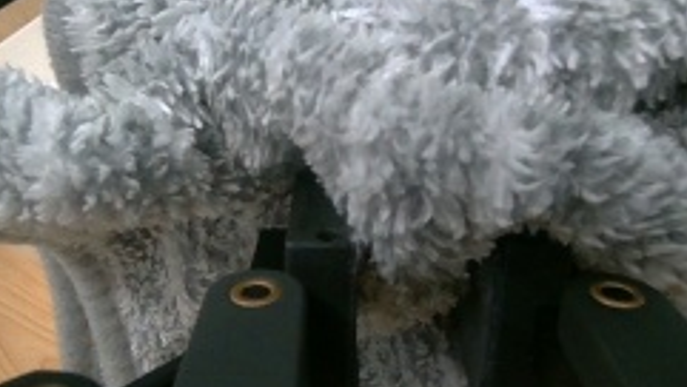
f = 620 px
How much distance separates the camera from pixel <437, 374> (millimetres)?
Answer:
93 mm.
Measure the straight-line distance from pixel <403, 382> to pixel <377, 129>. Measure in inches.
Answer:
1.7 in.
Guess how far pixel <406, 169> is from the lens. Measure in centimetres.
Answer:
7.0 cm.
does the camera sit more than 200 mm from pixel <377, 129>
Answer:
No.
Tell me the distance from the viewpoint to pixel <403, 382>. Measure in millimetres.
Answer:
94 mm.
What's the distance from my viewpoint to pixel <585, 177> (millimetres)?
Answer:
69 mm.
